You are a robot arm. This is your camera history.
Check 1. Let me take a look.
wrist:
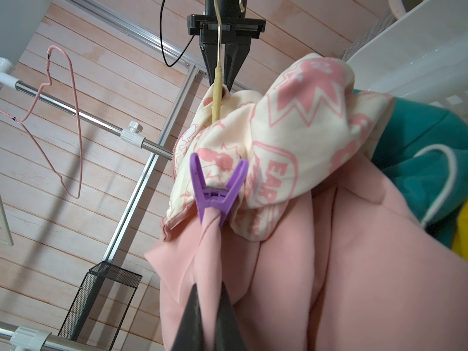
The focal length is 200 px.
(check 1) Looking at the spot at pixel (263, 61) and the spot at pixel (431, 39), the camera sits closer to the spot at pixel (431, 39).
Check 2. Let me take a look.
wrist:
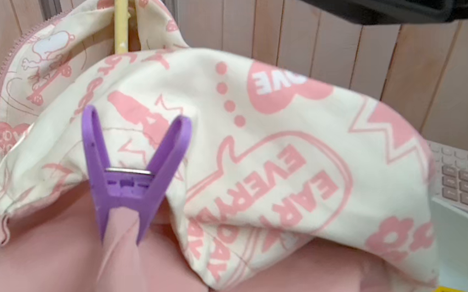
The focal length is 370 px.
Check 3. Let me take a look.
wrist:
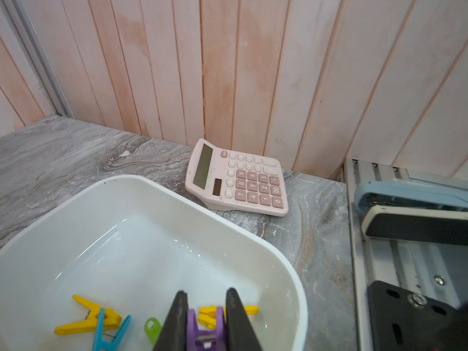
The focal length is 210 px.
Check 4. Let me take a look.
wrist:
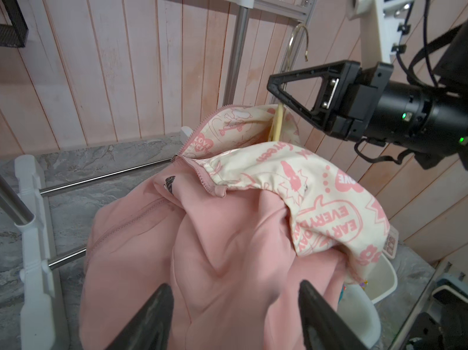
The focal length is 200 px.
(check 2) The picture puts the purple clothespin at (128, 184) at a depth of 11.2 centimeters.
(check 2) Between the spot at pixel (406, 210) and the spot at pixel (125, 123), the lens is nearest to the spot at pixel (125, 123).
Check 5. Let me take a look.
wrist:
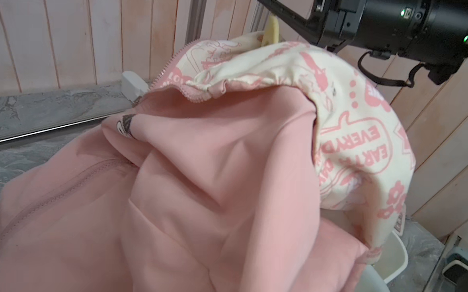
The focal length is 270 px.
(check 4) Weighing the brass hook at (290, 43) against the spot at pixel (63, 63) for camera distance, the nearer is the spot at pixel (63, 63).
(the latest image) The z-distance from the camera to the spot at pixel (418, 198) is 64.7 centimeters.
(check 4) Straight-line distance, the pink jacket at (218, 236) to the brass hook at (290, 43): 77.8 centimeters.
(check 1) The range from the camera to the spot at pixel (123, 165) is 66.5 centimeters.
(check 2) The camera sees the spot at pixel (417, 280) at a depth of 16.5 centimeters.
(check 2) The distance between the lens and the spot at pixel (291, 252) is 15.0 centimeters.
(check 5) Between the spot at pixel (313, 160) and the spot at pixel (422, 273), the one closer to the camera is the spot at pixel (313, 160).
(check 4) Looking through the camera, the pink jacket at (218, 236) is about 17.6 centimeters away.
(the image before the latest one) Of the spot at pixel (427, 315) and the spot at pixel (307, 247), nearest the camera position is the spot at pixel (307, 247).
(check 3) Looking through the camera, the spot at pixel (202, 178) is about 29.2 centimeters away.
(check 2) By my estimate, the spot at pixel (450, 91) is 65.5 centimeters from the camera.
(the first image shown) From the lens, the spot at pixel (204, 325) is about 6.7 centimeters away.
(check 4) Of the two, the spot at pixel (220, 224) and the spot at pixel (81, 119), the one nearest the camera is the spot at pixel (220, 224).
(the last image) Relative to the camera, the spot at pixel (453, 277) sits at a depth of 47.5 centimeters.
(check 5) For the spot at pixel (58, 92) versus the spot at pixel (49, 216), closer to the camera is the spot at pixel (49, 216).
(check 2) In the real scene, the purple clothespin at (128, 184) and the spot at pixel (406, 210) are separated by 9.7 centimeters, point to point.
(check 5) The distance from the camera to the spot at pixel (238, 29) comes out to 83.6 centimeters.
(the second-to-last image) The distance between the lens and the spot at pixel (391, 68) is 16.6 centimeters.
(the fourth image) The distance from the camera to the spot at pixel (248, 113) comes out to 28.8 centimeters.
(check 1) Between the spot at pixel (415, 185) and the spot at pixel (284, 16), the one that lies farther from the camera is the spot at pixel (284, 16).
